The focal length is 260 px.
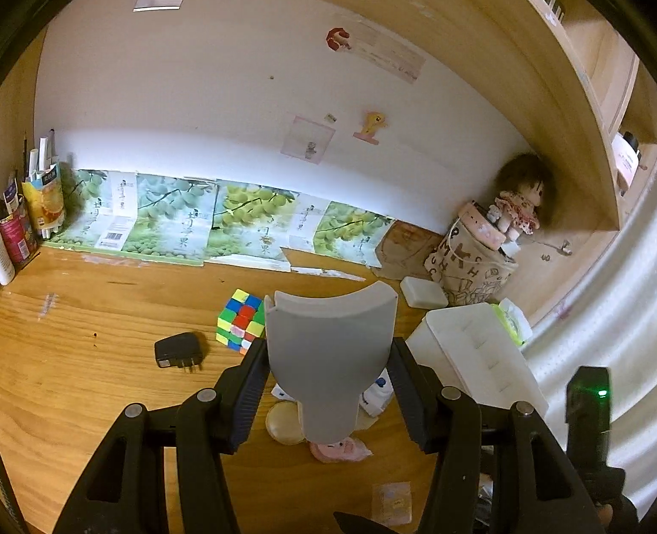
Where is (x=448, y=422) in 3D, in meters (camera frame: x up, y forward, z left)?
(-0.047, 0.063, -0.037)

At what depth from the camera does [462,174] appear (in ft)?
1.641

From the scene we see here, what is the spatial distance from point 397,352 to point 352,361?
1.9 centimetres

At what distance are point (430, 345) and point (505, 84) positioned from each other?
0.476 metres

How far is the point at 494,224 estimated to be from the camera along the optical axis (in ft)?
1.709

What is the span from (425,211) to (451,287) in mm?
189

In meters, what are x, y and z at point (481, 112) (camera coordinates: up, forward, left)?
(0.315, 0.395, -0.309)

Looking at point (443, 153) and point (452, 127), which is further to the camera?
point (443, 153)

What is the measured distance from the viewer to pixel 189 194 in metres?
0.402

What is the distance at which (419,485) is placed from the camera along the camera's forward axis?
9.76 inches

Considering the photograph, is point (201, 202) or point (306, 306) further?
point (201, 202)

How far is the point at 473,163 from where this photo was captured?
48.3 centimetres

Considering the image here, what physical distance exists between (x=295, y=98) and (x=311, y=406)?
398mm

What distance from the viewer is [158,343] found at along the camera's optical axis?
9.86 inches

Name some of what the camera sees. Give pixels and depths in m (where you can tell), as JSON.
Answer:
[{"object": "doll", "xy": [520, 195], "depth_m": 0.481}, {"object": "colour cube", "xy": [241, 322], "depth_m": 0.287}, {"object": "wooden desk", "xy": [91, 396]}, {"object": "black charger", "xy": [179, 352], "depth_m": 0.255}, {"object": "small clear packet", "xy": [392, 503]}]

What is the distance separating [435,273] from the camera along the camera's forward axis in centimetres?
62.5

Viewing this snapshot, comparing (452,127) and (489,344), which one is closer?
(452,127)

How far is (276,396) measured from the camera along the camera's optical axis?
0.285 meters
